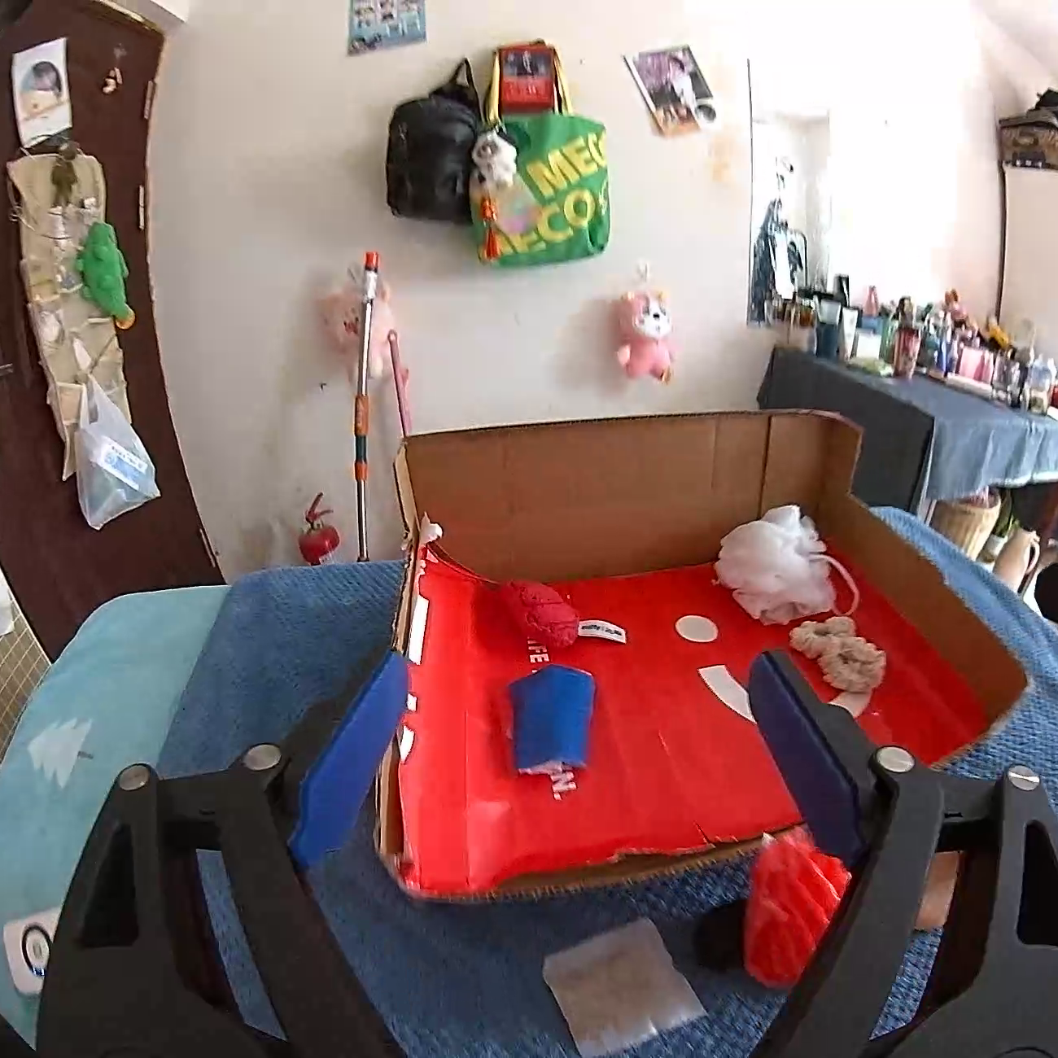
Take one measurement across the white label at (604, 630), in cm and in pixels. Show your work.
True span: about 3.4 cm
Edges: (578, 626), (626, 634)
Span in pixels = sqrt((626 - 578)^2 + (634 - 626)^2) = 49 px
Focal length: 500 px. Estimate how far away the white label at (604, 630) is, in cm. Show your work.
Distance from the camera = focal length * true span / span in pixels = 500 * 3.4 / 49 = 34.7 cm
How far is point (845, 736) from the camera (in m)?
0.072
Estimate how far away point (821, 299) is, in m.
1.221
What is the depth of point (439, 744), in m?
0.243
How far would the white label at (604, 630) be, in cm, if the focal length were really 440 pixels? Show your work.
Distance from the camera = focal length * true span / span in pixels = 440 * 3.4 / 49 = 30.5 cm
